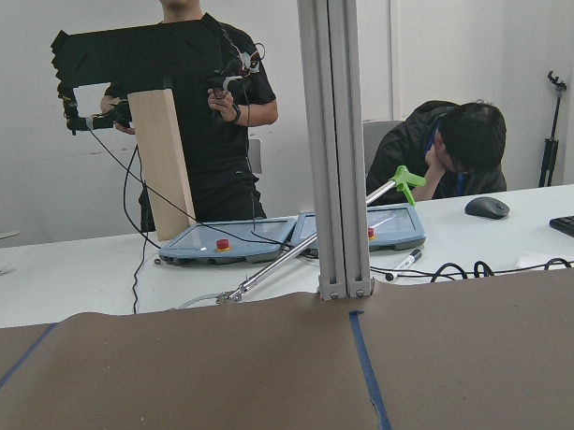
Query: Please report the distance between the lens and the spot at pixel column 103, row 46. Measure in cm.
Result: 105.4 cm.
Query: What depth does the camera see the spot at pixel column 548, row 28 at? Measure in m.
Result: 2.328 m.
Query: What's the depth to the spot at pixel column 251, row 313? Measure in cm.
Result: 56.0 cm.
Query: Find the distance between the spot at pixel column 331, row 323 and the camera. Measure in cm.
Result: 51.3 cm.
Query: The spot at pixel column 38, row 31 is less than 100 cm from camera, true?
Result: No.
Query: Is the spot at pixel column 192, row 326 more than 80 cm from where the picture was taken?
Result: No.
